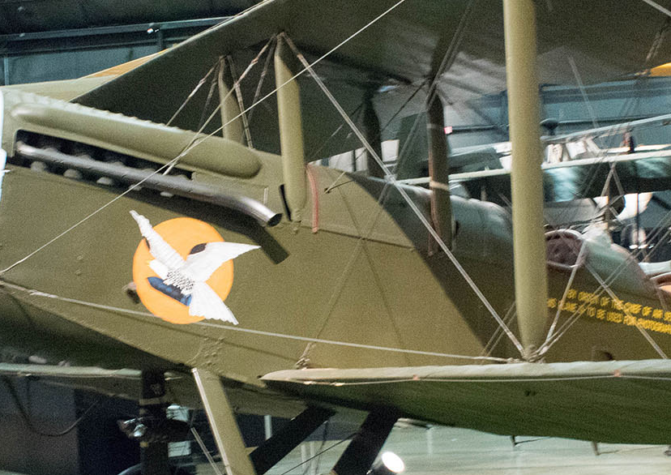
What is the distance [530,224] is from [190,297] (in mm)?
1457

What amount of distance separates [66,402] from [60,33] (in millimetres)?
12707

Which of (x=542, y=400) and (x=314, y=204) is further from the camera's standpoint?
(x=314, y=204)

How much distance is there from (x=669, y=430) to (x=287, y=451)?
1.95 m

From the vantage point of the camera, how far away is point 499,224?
5.32 m

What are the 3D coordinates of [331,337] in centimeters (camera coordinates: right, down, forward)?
(-2, 45, 465)

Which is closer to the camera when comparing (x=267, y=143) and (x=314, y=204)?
(x=314, y=204)

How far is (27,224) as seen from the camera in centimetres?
410

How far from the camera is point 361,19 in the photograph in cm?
482

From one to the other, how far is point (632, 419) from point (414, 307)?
146cm

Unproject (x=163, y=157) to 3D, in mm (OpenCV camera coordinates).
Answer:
(-715, -337, 4375)

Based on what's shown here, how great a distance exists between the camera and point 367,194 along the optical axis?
4884 millimetres

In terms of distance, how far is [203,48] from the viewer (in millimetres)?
5374

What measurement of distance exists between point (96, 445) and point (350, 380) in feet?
18.9

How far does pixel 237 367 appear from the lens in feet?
14.6

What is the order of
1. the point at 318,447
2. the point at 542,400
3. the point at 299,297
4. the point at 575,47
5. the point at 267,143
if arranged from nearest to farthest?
the point at 542,400 < the point at 299,297 < the point at 575,47 < the point at 267,143 < the point at 318,447

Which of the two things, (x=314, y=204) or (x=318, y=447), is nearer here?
(x=314, y=204)

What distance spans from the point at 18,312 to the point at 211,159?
991 mm

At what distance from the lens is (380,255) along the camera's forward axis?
4.83m

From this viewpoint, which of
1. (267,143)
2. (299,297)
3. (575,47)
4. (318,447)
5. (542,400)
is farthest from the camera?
(318,447)

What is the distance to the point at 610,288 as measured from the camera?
5.40 m

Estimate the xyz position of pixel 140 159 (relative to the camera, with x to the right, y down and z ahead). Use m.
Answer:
(-0.80, -0.33, 4.36)

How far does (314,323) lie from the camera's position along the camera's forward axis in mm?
4609
